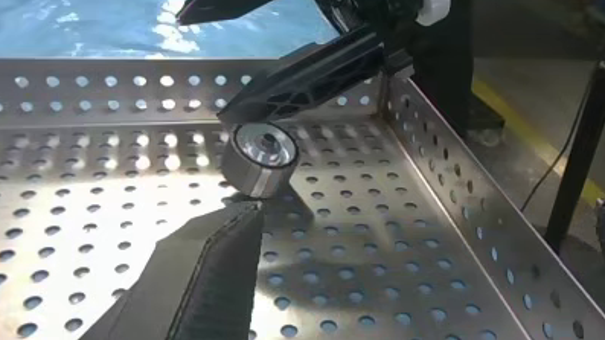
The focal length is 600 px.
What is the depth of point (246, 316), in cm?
9.3
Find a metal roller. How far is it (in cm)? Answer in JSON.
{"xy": [261, 151], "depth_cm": 27.9}
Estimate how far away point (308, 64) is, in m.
0.277
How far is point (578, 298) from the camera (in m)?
0.211
